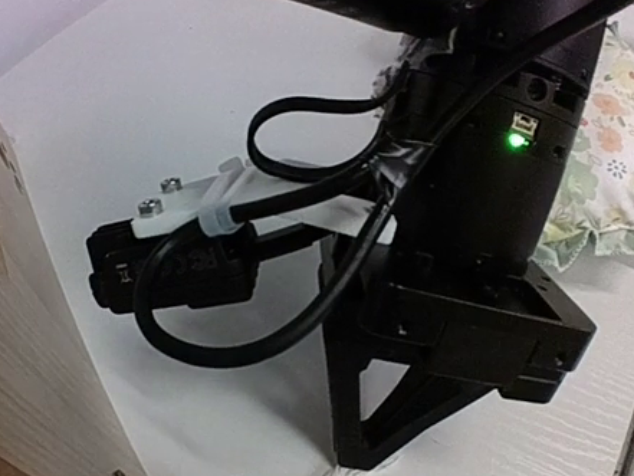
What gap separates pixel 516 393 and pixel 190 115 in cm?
32.2

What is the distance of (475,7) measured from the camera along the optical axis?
0.329ft

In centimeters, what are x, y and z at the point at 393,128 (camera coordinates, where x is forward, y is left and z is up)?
(12.1, -2.0, 2.7)

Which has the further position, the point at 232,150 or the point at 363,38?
the point at 363,38

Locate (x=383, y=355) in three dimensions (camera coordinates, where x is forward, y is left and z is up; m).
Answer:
(0.142, -0.020, -0.035)

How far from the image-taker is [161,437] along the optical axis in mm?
205

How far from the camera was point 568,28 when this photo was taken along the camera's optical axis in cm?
10.0

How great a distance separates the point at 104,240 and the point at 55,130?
12.94 inches

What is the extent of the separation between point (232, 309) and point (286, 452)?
8.1cm

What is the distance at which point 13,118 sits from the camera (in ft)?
1.407

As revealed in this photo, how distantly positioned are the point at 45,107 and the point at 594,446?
1.696ft

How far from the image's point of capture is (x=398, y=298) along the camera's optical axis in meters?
0.107

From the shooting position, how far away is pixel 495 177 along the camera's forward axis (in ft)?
0.396

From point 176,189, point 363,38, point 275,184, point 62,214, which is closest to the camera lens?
point 275,184

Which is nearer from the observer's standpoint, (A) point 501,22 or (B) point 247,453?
(A) point 501,22

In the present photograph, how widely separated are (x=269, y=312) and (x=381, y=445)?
9.6 centimetres

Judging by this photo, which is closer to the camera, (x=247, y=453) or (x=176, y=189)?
(x=176, y=189)

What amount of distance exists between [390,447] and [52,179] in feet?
1.047

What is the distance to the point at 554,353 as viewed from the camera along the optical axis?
0.115 meters

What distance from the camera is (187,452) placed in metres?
0.200

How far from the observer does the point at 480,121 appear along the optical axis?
118 mm

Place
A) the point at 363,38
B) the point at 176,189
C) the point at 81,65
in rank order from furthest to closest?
the point at 81,65 > the point at 363,38 > the point at 176,189

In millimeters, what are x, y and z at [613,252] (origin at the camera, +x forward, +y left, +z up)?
(201, -138, -5)
